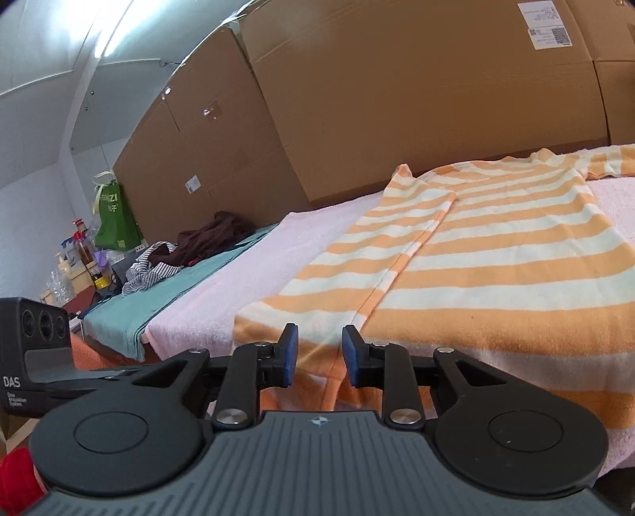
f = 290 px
From where the picture was taken, the green bag at (115, 214) is about 1.13 m away.
The spot at pixel (199, 53) has a depth from the camera of 0.61 m.
When the orange-and-white striped shirt at (476, 258) and the spot at pixel (85, 129) are compared by distance to the camera, the closer is the orange-and-white striped shirt at (476, 258).
